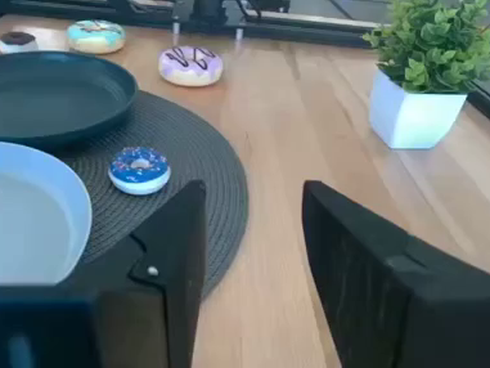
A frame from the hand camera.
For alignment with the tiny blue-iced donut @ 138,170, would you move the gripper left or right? left
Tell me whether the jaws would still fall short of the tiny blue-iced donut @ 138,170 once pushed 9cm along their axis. Yes
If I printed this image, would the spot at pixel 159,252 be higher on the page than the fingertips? No
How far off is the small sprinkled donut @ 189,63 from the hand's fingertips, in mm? 429
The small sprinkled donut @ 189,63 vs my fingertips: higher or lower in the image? Higher
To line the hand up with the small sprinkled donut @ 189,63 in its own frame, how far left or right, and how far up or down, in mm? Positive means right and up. (-34, -42)
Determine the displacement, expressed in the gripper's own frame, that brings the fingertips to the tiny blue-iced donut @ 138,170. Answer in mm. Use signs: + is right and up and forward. (-66, -86, 207)
